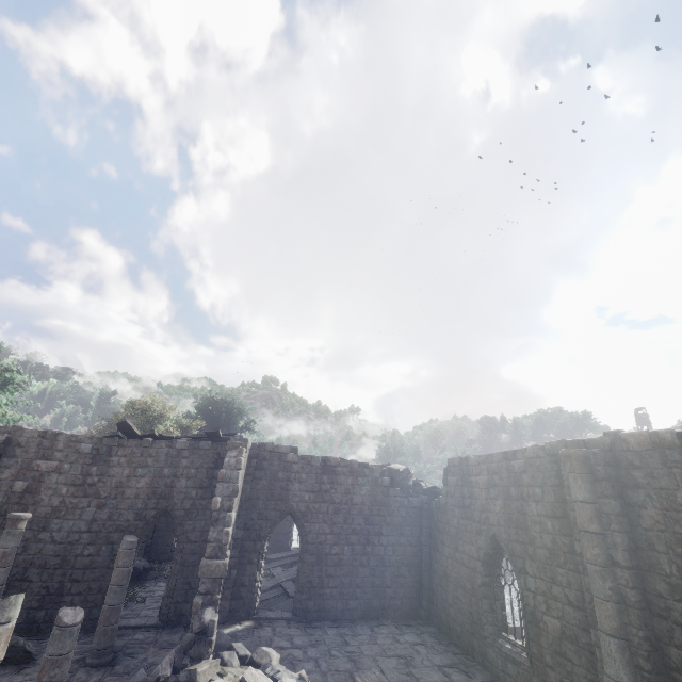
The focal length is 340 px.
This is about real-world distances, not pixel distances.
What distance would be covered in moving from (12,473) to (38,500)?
1.55m

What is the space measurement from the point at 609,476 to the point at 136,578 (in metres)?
22.1

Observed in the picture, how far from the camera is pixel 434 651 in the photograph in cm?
1250

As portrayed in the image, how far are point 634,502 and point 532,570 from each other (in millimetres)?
4149

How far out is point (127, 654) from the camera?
10938mm

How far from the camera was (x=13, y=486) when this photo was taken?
1356cm

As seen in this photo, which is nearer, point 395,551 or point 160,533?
point 395,551

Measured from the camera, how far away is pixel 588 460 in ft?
28.4

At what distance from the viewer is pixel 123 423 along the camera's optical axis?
50.0 ft

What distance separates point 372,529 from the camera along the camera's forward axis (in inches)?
637

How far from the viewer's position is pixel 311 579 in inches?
588

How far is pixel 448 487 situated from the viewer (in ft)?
50.4

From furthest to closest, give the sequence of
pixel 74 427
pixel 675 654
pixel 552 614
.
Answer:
pixel 74 427 > pixel 552 614 > pixel 675 654

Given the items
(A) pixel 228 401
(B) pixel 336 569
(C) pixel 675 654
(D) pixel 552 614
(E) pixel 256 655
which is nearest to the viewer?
(C) pixel 675 654

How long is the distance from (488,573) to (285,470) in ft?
30.1

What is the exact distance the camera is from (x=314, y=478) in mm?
16422

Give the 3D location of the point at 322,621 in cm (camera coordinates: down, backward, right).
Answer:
(1179, -1431, -78)

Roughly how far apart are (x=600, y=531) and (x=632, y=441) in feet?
7.41

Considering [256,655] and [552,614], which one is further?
[256,655]

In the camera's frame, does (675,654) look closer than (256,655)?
Yes

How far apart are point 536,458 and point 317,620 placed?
37.4 feet

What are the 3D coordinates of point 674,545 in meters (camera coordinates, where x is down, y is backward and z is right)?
(4.22, -7.05, 6.89)

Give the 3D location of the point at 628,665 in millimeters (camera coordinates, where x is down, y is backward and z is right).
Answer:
(6806, -7152, 6024)
